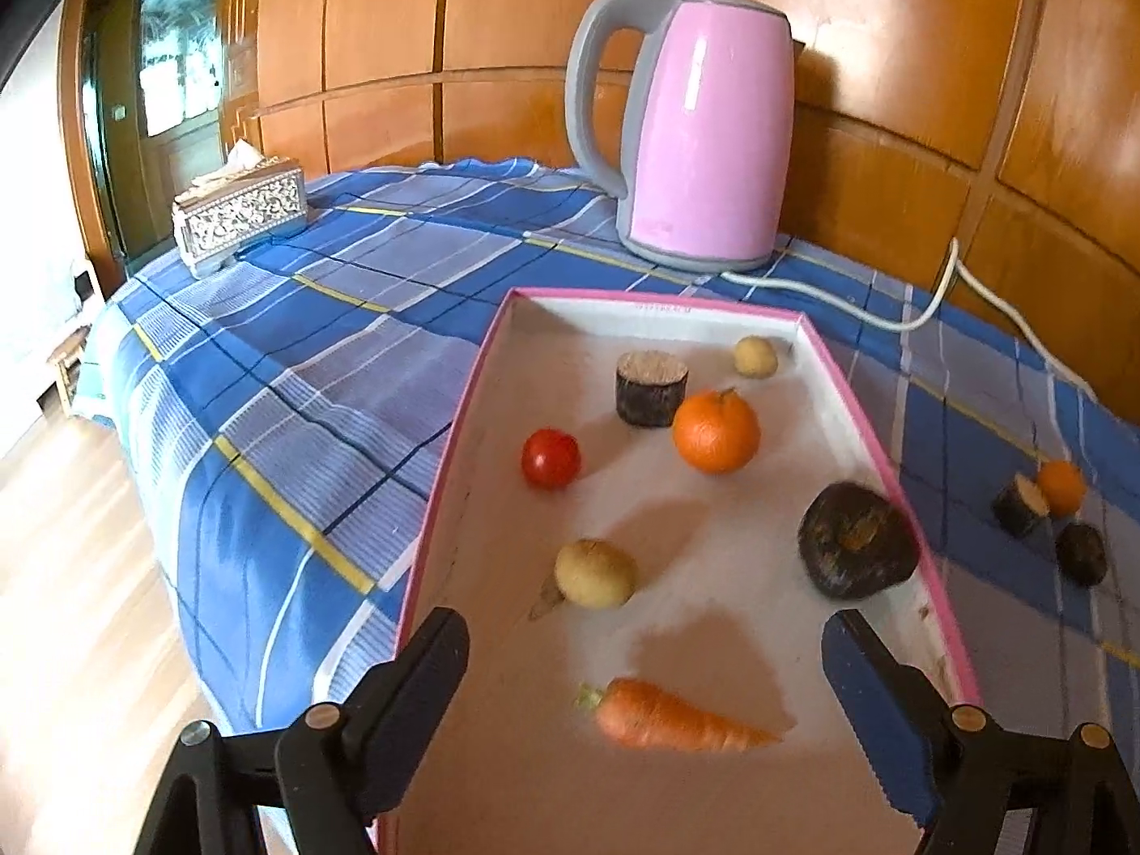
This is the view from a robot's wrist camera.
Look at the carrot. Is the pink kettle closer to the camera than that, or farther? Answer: farther
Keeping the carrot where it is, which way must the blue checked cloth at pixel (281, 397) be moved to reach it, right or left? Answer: right
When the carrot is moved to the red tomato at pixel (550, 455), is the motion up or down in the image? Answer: up
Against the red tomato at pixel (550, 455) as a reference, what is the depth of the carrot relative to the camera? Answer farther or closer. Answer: closer
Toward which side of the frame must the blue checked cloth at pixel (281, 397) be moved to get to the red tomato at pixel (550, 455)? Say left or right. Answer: right
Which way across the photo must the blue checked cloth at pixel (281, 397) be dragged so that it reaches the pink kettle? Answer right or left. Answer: right
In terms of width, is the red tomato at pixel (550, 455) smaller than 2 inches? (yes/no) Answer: yes
